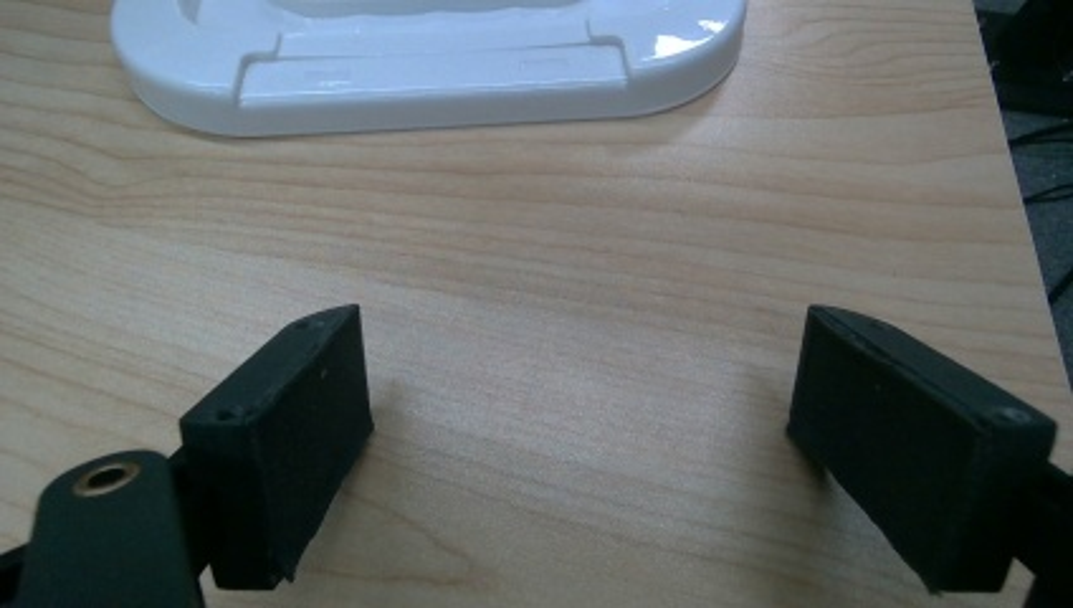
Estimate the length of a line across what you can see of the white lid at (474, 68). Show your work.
Real size ≈ 15.2 cm
Opposite edges: (125, 68), (732, 68)
Size in pixels = 732 - 125 = 607 px
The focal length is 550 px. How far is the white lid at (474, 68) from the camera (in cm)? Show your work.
Distance = focal length · real size / size in pixels = 550 · 15.2 / 607 = 13.8 cm
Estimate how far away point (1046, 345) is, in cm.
10.9
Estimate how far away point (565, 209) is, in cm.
12.6
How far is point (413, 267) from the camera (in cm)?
11.8
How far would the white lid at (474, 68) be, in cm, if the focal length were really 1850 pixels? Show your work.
Distance = focal length · real size / size in pixels = 1850 · 15.2 / 607 = 46.3 cm
